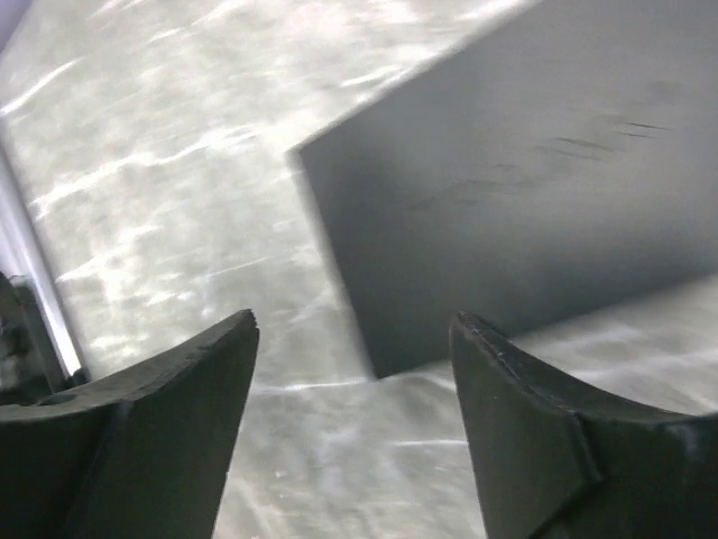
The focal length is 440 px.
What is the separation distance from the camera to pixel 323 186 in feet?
0.673

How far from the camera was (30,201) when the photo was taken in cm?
32.3

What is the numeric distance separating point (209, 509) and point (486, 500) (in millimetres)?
68

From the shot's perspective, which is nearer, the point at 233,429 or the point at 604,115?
the point at 233,429

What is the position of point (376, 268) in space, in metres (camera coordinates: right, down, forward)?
(0.004, 0.001, 0.195)

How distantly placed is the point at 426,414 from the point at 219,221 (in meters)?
0.145

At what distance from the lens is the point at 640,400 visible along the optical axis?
151 mm

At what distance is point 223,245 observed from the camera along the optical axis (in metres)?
0.236

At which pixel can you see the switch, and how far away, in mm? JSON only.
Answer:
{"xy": [539, 191], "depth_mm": 163}

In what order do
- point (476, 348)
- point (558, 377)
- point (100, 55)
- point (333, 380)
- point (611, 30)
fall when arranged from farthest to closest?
point (100, 55) > point (333, 380) > point (611, 30) > point (476, 348) > point (558, 377)

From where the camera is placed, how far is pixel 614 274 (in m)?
0.153

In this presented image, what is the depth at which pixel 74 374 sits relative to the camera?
30.2cm

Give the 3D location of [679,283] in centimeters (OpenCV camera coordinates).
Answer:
(10.3, 0.5, 14.5)

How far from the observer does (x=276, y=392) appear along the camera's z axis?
225 millimetres

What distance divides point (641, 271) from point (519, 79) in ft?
0.268

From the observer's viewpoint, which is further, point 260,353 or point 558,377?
point 260,353

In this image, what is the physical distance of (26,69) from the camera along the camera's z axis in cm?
31.7

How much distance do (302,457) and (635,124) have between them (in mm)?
202
